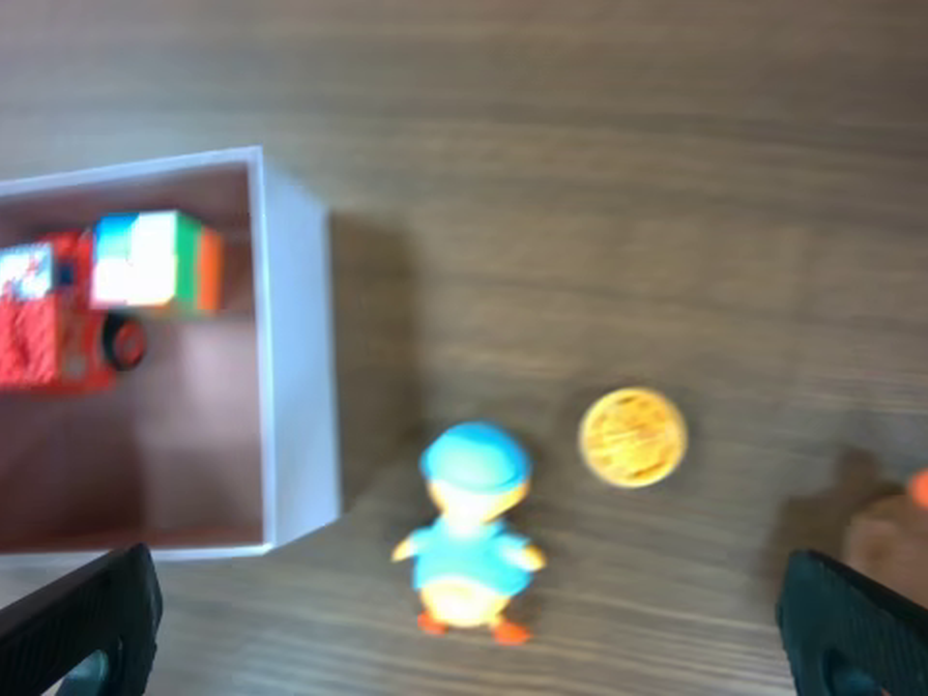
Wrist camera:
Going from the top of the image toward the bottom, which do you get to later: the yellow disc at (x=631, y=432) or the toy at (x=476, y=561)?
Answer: the toy
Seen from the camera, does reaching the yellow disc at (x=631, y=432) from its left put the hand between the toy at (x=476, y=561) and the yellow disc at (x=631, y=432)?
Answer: yes
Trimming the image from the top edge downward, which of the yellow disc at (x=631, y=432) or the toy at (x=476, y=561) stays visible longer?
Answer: the toy
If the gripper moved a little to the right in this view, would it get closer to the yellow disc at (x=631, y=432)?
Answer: yes
